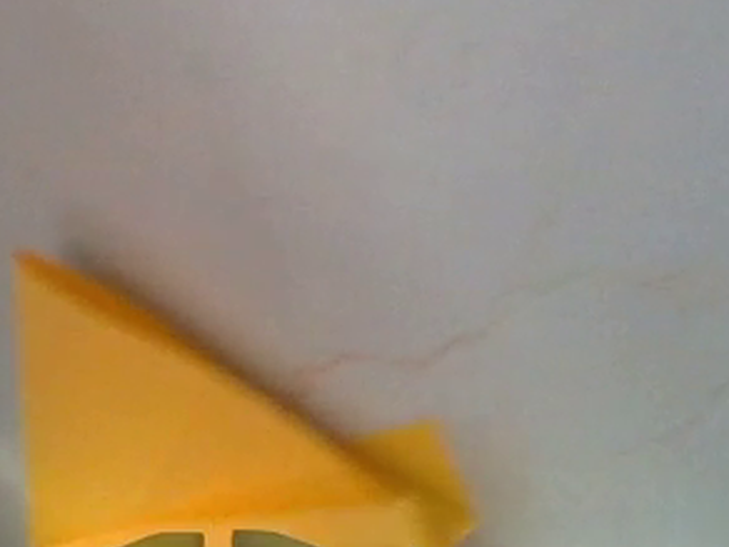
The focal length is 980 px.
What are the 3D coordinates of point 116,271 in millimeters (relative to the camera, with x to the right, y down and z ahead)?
(-39, 0, 152)

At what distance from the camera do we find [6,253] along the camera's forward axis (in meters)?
0.18

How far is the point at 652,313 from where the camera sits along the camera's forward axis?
9.4cm

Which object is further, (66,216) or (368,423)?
(66,216)

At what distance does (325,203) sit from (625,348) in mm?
39

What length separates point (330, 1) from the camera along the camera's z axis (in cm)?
10.9

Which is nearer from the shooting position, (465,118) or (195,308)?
(465,118)

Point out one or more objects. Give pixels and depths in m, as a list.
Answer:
- paper (163, 433): 0.146 m

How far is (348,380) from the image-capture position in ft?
0.40

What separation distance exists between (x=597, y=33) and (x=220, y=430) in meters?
0.08

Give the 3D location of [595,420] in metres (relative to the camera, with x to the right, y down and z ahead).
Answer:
(0.022, 0.014, 0.101)

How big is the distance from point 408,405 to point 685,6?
0.176 feet

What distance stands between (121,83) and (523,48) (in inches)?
2.62

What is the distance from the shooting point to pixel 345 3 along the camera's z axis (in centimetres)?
10.8

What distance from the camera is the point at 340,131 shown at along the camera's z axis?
0.372 ft

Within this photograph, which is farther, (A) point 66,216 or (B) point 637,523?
(A) point 66,216

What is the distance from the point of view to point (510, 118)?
0.323 feet

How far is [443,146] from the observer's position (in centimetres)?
10.4
